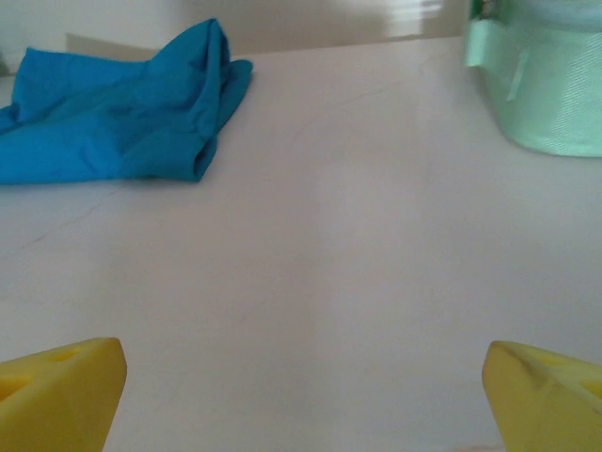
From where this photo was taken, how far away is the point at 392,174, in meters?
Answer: The point at 392,174 sits about 0.249 meters away.
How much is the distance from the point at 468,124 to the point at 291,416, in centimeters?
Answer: That's roughly 23.6 centimeters.
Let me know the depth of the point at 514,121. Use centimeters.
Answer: Around 24.5 centimeters.
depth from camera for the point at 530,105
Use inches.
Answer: The depth is 9.0 inches.
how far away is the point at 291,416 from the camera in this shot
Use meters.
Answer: Roughly 0.153 meters from the viewpoint.
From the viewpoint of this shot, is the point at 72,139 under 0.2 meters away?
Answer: nope
